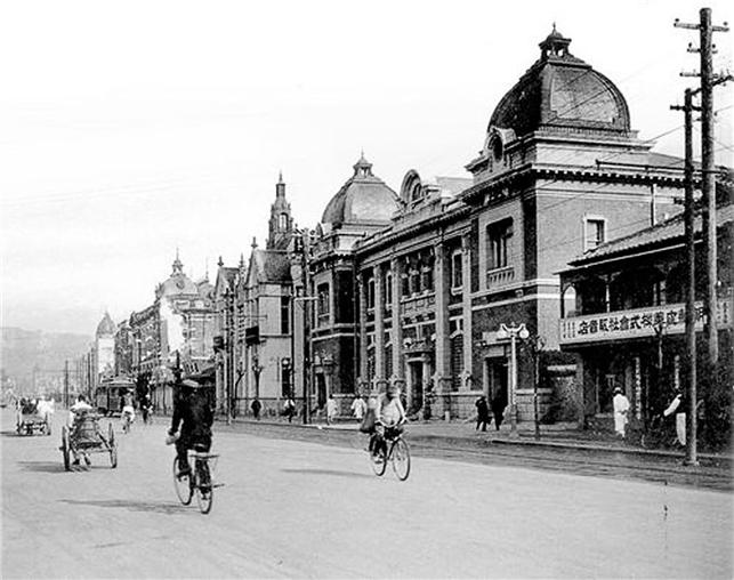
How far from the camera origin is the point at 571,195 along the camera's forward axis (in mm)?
40156

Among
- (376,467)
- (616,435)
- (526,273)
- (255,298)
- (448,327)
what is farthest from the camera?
(255,298)

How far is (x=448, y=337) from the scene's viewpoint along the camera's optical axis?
49312 mm

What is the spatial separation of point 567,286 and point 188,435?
24.1 m

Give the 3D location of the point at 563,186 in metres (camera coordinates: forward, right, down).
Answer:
(40.03, 7.47, -3.93)

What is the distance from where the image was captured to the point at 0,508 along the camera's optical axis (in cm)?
1382

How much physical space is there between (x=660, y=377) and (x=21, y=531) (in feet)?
64.4

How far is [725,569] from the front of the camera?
28.5 ft

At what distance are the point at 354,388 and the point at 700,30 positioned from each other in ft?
141

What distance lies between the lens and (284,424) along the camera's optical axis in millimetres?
55188

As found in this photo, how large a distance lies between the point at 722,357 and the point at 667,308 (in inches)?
169

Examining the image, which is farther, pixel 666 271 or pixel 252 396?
pixel 252 396

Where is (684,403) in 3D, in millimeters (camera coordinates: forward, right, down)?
(25172, 7592, 2717)

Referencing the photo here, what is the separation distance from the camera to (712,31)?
875 inches

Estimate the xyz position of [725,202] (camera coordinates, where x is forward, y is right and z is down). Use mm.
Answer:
(34000, 11583, -2822)

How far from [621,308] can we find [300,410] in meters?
40.1

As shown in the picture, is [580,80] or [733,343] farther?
[580,80]

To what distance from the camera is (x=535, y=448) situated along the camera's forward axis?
28.6 meters

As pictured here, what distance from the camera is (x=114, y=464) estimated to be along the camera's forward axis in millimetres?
20594

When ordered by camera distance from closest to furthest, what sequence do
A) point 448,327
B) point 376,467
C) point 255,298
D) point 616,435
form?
point 376,467 < point 616,435 < point 448,327 < point 255,298

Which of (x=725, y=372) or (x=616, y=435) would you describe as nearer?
(x=725, y=372)

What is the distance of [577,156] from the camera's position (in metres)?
40.0

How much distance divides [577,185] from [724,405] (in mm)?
17198
